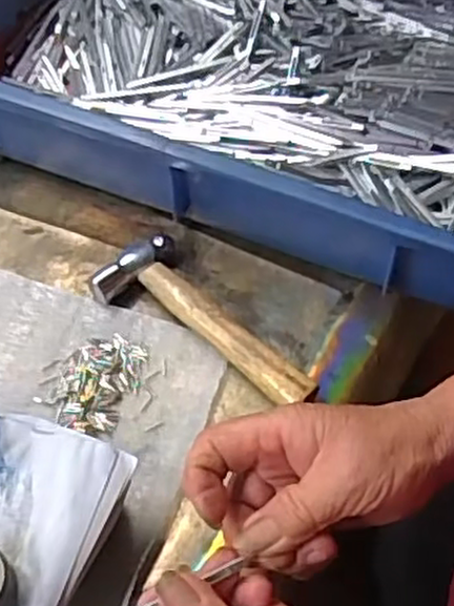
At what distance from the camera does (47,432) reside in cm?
39.2

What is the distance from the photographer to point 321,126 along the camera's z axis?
0.527 m

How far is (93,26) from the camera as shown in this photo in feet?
2.042

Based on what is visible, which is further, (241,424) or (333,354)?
(333,354)

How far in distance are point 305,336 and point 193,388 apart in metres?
0.077

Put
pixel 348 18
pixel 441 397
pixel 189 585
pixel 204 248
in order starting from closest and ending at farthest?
pixel 189 585, pixel 441 397, pixel 204 248, pixel 348 18

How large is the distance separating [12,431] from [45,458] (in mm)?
23

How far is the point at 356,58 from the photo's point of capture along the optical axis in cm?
55.9

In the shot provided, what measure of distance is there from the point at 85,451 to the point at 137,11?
0.389 metres

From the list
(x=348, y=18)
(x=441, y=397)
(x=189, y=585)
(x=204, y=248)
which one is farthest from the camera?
(x=348, y=18)

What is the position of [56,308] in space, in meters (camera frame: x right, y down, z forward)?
(-0.106, 0.004, 0.489)

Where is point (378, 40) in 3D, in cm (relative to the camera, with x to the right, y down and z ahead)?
(11.2, -19.0, 56.7)

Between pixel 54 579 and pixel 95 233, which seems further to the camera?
pixel 95 233

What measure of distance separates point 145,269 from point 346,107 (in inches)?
7.05

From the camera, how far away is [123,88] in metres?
0.575

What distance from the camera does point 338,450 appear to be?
310mm

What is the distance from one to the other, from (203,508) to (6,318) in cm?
22.3

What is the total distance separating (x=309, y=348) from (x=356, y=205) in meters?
0.095

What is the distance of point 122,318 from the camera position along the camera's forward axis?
1.594 ft

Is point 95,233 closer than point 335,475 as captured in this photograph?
No

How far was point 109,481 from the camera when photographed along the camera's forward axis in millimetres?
380

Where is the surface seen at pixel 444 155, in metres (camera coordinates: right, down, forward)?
(0.142, -0.095, 0.499)

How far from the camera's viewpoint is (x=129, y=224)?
53.1 centimetres
